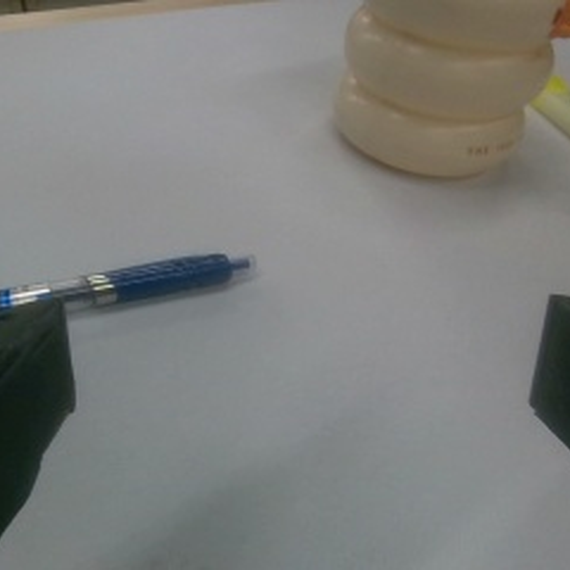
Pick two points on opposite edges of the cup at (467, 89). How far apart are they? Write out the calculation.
Physical size ≈ 9.4 cm
Edge pixels: (340, 89), (540, 89)
Apparent size = 540 − 340 = 200 px
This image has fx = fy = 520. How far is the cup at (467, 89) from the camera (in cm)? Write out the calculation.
Distance from the camera = focal length × physical size ÷ apparent size = 520 × 9.4 ÷ 200 = 24.4 cm
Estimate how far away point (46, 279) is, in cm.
19.5
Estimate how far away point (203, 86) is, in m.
0.323
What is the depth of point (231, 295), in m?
0.197
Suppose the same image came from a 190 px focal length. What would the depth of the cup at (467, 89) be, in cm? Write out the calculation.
Distance from the camera = focal length × physical size ÷ apparent size = 190 × 9.4 ÷ 200 = 8.9 cm
